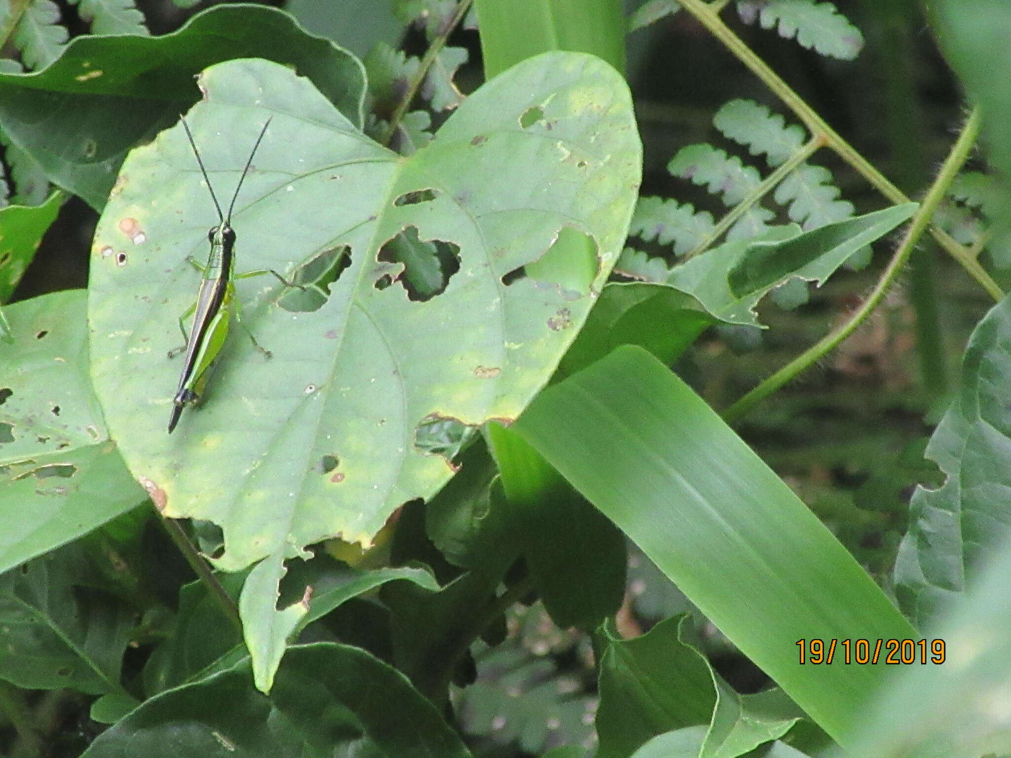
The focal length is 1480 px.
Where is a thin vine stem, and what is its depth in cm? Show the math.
Pixel: (882, 283)
Endpoints: (734, 419), (980, 119)
Apparent size = sqrt((980 - 734)^2 + (419 - 119)^2) = 388 px
Physical size: about 6.1 cm
Distance from the camera = focal length * physical size / apparent size = 1480 * 6.1 / 388 = 23.3 cm
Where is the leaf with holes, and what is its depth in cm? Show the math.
Pixel: (372, 300)
Endpoints: (124, 447), (630, 108)
Apparent size = sqrt((630 - 124)^2 + (447 - 108)^2) = 609 px
Physical size: about 8.5 cm
Distance from the camera = focal length * physical size / apparent size = 1480 * 8.5 / 609 = 20.7 cm
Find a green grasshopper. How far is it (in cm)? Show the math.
Pixel: (214, 297)
Endpoints: (169, 431), (269, 121)
Apparent size = sqrt((269 - 169)^2 + (431 - 121)^2) = 326 px
Physical size: about 4.6 cm
Distance from the camera = focal length * physical size / apparent size = 1480 * 4.6 / 326 = 20.9 cm
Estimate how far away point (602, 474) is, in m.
0.20
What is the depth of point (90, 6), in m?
0.27
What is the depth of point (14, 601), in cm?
23.1
